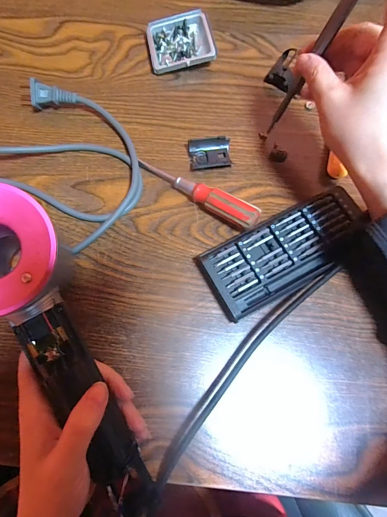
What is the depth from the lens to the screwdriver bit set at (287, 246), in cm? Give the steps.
Edge pixels: (210, 289), (359, 211)
Actual span across the line of sight ≈ 15.2 cm
Span in the image = √((359 − 210)² + (289 − 211)²) = 168 px
Focal length ≈ 290 px
Depth = focal length × actual span / span in the image = 290 × 15.2 / 168 = 26.2 cm
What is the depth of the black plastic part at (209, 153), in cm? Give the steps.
Edge pixels: (187, 152), (229, 152)
Actual span across the line of sight ≈ 4.3 cm
Span in the image = 229 − 187 = 42 px
Depth = focal length × actual span / span in the image = 290 × 4.3 / 42 = 29.7 cm
